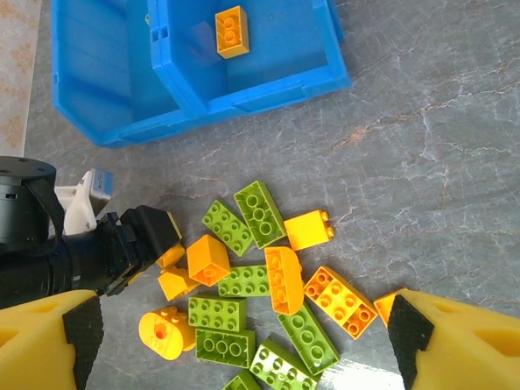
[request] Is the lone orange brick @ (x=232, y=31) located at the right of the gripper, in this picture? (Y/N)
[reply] N
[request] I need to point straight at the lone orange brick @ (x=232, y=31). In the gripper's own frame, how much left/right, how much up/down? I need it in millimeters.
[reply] You'd move 13 millimeters to the left and 51 millimeters up.
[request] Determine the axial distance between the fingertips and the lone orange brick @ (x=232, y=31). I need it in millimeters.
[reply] Estimated 349 millimeters.
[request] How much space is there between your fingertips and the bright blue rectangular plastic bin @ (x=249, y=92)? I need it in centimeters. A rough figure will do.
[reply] I'd put it at 27 centimeters.
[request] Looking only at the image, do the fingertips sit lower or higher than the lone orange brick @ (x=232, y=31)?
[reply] The fingertips are lower in the image.
